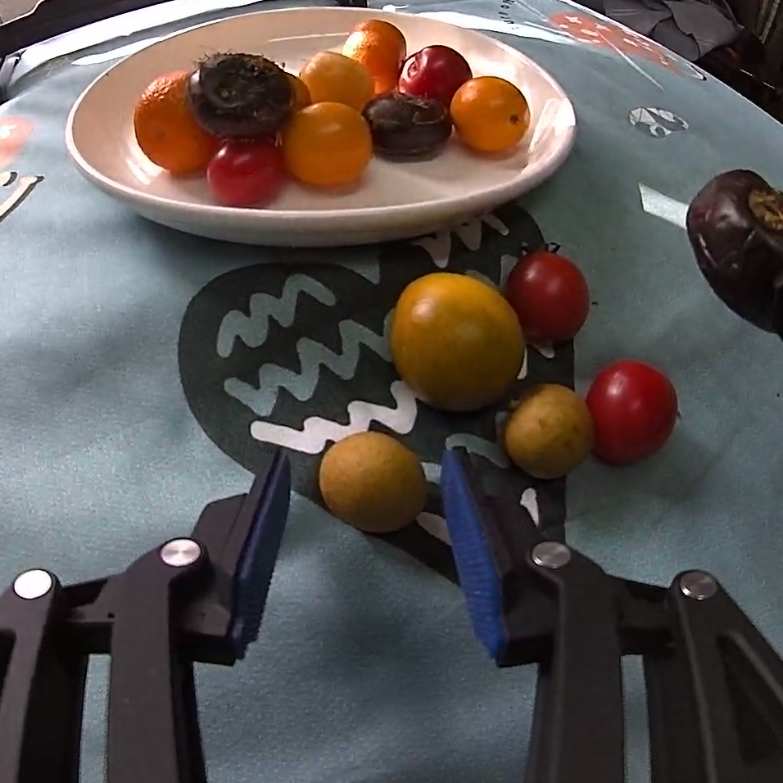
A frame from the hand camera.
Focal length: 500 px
Does the small yellow-brown fruit at pixel (374, 481) come in narrower than 6 centimeters? Answer yes or no.
yes
In the wrist camera image, which vertical direction is the small yellow-brown fruit at pixel (374, 481) from the big yellow-orange fruit at pixel (459, 340)? Reply with down or up.
down
